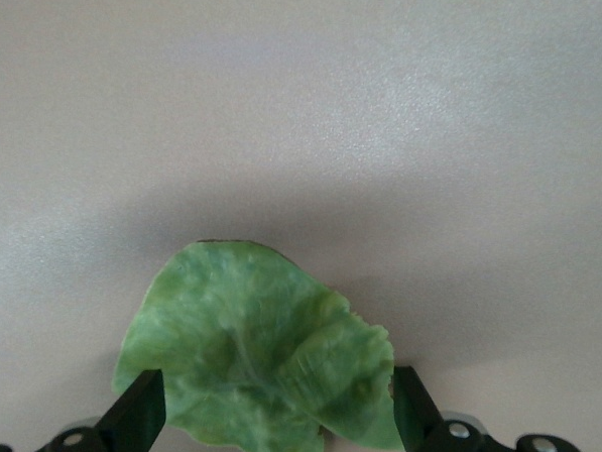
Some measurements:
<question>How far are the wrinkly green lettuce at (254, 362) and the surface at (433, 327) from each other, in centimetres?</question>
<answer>Estimated: 7.8 cm.</answer>
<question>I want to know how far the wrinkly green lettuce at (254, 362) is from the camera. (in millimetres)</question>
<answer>Estimated at 162 mm.</answer>
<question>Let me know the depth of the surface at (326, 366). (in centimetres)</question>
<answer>Its depth is about 15.0 cm.</answer>
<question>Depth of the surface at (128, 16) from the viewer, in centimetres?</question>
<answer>The depth is 15.8 cm.</answer>
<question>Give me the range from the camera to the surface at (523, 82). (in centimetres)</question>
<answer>15.0 cm, roughly.</answer>
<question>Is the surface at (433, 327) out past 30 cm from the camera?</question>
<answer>no</answer>
